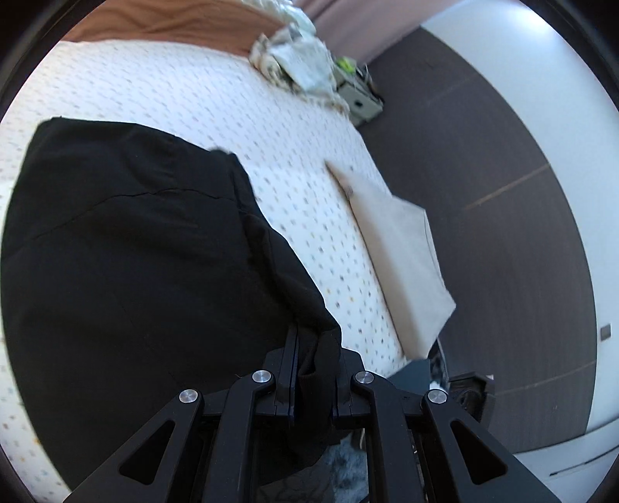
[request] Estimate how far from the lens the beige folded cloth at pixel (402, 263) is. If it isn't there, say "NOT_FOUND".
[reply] 46.2 cm
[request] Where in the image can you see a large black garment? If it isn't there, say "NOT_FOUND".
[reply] (128, 247)
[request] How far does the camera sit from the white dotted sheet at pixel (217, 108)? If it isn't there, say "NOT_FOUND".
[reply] 35.0 cm
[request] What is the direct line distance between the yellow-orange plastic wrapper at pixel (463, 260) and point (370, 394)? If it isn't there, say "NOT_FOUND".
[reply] NOT_FOUND
